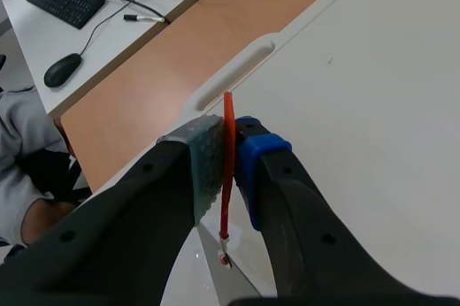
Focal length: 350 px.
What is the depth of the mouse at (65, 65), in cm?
83.5
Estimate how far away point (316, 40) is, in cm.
34.1
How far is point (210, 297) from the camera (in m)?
0.25
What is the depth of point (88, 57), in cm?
85.8
